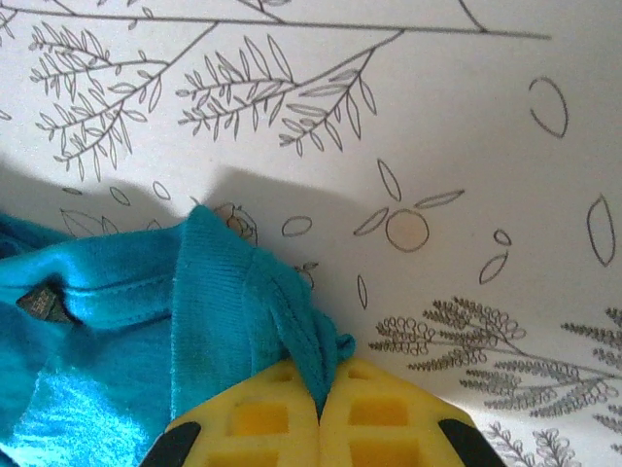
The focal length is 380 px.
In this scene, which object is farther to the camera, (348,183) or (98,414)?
(98,414)

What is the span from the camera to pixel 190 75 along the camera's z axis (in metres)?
0.087

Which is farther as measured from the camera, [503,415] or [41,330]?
[41,330]

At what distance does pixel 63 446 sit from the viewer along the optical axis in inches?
4.74

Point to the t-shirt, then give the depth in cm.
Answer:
[126,331], 10.6 cm

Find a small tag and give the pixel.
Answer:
(41, 304)

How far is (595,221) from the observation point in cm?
6.8

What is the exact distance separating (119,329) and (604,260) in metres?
0.117

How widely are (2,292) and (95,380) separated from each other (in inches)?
1.55

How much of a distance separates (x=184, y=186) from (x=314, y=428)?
66mm

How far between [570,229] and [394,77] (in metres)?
0.044

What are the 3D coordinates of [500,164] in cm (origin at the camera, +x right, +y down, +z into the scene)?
(3.5, -1.3, 7.1)

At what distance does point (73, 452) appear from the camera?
0.121 meters

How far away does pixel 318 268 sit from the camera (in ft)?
0.300

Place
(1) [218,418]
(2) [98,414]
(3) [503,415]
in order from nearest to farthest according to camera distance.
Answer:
(1) [218,418], (3) [503,415], (2) [98,414]

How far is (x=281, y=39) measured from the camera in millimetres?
78

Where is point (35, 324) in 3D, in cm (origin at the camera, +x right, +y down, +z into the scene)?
(-8.5, 2.8, 11.5)

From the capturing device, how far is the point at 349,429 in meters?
0.061

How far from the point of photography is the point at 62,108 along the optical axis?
4.12 inches
